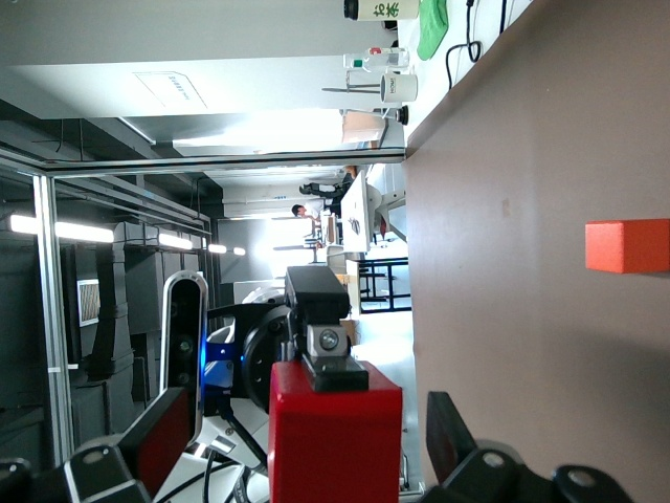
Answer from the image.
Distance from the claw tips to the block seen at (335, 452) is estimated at 0.9in.
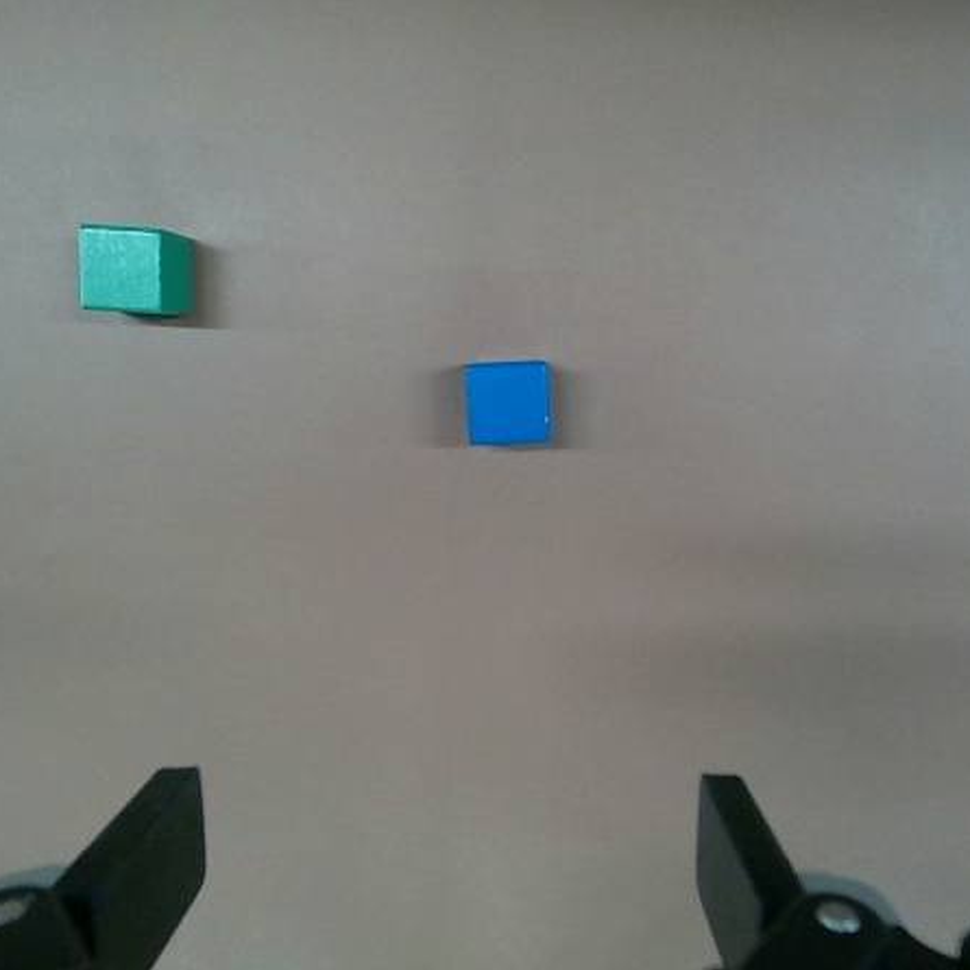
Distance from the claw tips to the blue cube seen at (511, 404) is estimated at 14.4in.
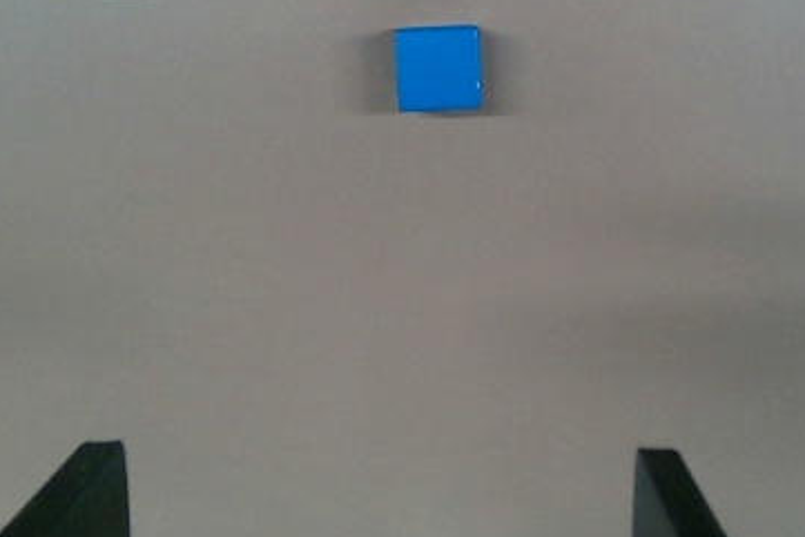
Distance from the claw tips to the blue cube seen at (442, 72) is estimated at 14.4in.
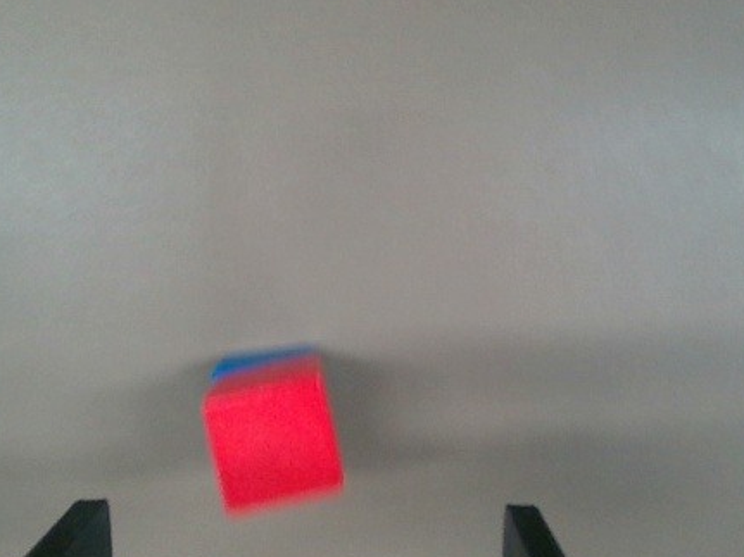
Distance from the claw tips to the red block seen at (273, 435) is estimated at 4.2in.
